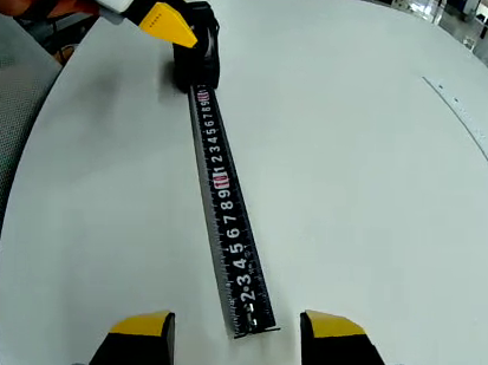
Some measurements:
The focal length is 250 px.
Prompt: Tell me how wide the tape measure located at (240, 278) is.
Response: 2.6 cm

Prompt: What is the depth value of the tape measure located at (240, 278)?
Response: 13.9 cm

